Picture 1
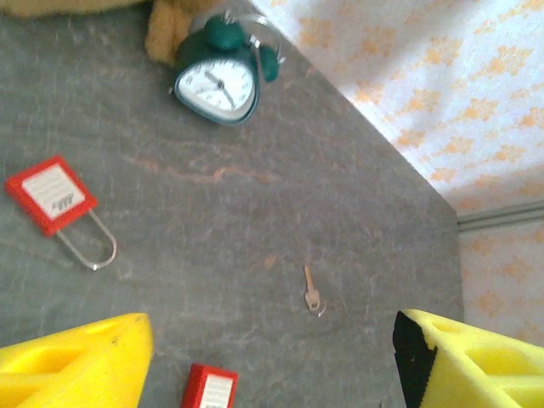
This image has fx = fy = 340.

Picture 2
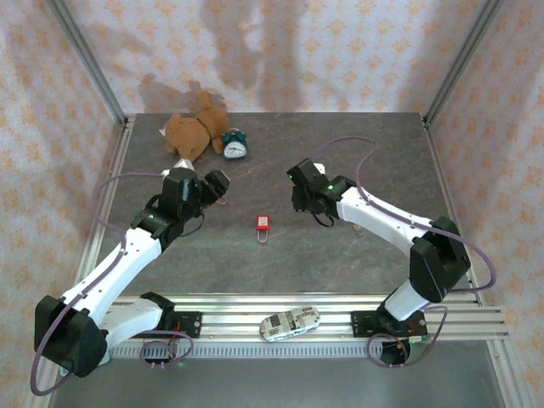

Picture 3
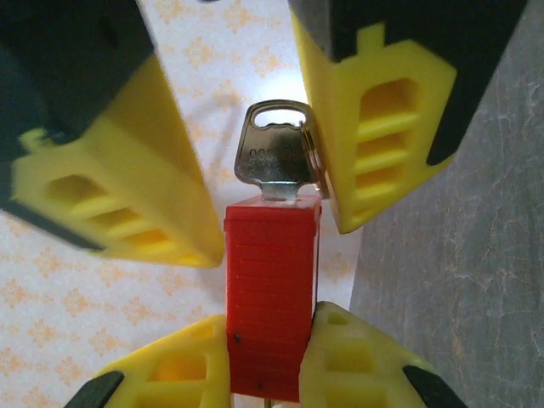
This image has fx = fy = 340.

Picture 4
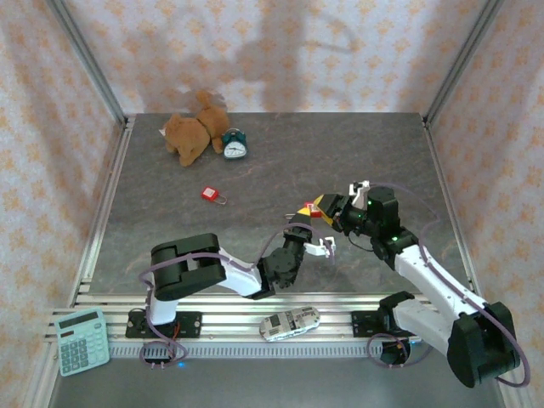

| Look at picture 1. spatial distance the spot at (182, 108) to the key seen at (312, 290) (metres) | 0.26 |
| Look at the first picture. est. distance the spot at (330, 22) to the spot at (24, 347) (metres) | 0.52 |
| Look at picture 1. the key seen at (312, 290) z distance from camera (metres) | 0.41 |
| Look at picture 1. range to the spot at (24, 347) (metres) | 0.07 |
